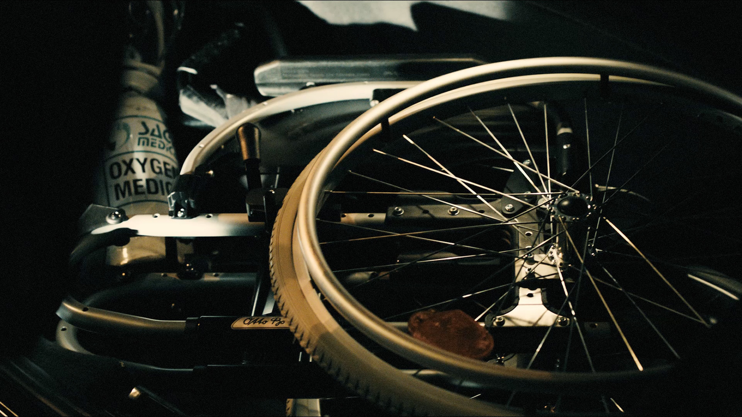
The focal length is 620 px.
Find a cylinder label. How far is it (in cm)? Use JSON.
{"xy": [139, 161], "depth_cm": 97.6}
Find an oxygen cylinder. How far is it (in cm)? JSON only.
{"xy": [137, 166], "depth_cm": 97.2}
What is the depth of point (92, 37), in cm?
117.4
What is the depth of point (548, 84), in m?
0.726
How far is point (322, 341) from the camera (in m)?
0.562
